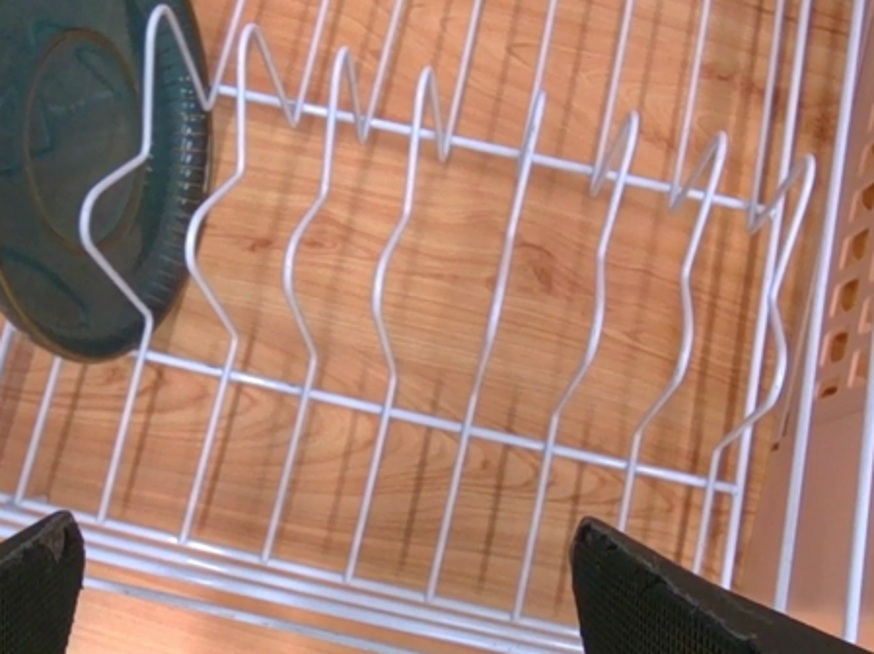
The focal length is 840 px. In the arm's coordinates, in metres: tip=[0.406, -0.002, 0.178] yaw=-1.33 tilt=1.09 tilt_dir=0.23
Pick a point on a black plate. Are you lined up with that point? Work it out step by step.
Black plate: at (43, 49)
Going straight down, the gripper lands at: (311, 575)
Offset right in the image ≈ -0.086 m
Offset up in the image ≈ 0.153 m
Image right, in the arm's axes = (cos(yaw), sin(yaw)) = (cos(-1.33), sin(-1.33)) = (0.238, -0.971)
Image up, in the arm's axes = (-sin(yaw), cos(yaw)) = (0.971, 0.238)
Move = offset right × image right + offset up × image up = -0.086 × (0.238, -0.971) + 0.153 × (0.971, 0.238) = (0.128, 0.120) m
New position = tip + move = (0.406, -0.002) + (0.128, 0.120) = (0.534, 0.118) m
Length of the move = √(0.128² + 0.120²) = 0.175 m
Lined up (within 0.02 m)? 0.175 ≥ 0.02, so no
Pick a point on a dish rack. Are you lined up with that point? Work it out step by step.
Dish rack: at (573, 296)
Going straight down, the gripper lands at: (311, 575)
Offset right in the image ≈ 0.104 m
Offset up in the image ≈ 0.112 m
Image right, in the arm's axes = (cos(yaw), sin(yaw)) = (cos(-1.33), sin(-1.33)) = (0.238, -0.971)
Image up, in the arm's axes = (-sin(yaw), cos(yaw)) = (0.971, 0.238)
Move = offset right × image right + offset up × image up = 0.104 × (0.238, -0.971) + 0.112 × (0.971, 0.238) = (0.134, -0.074) m
New position = tip + move = (0.406, -0.002) + (0.134, -0.074) = (0.540, -0.076) m
Length of the move = √(0.134² + (-0.074)²) = 0.153 m
Lined up (within 0.02 m)? 0.153 ≥ 0.02, so no
